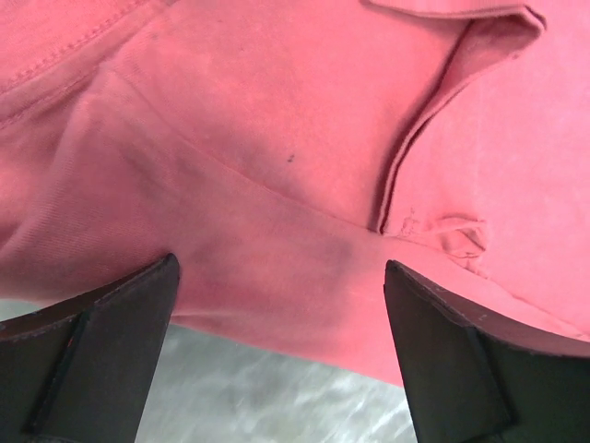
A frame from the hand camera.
So how far away from us is the point at x=551, y=334 in this picture? -> 7.6 centimeters
Between the point at x=51, y=49 and the point at x=162, y=171, which is further from where the shot was taken? -> the point at x=162, y=171
What's the range from the camera to the point at x=179, y=148? -> 13.4 centimeters
